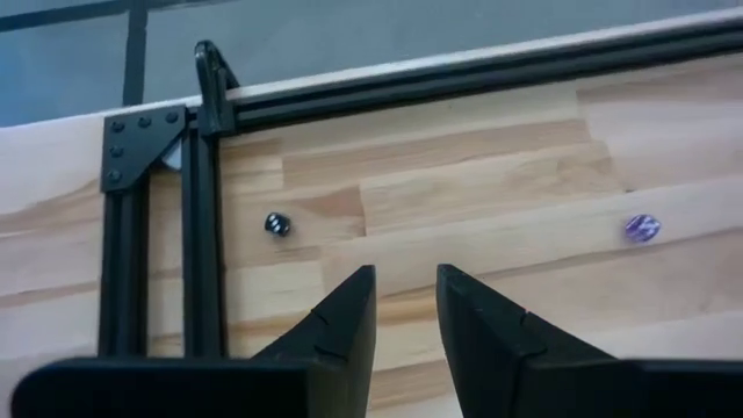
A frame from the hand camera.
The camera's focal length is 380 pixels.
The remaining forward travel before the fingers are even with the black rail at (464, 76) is 7.9 inches.
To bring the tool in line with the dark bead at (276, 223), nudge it left.
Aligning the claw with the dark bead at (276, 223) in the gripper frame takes 3.0 inches left and 1.5 inches down.
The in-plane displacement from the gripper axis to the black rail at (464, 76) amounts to 2.2 inches right and 2.2 inches up.
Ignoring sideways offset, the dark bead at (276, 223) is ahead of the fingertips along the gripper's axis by 5.6 inches.
